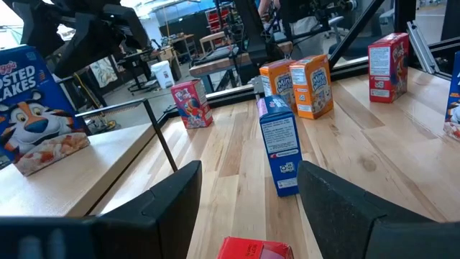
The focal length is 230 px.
If this image were projected onto a see-through screen, is the orange cereal box located at (x=310, y=74) on the right or left for viewers on the projector's side?
right

If the camera turned away from the orange cereal box located at (x=310, y=74) by mistake, from which edge of the view would the orange cereal box located at (x=310, y=74) leave, right or left?
right

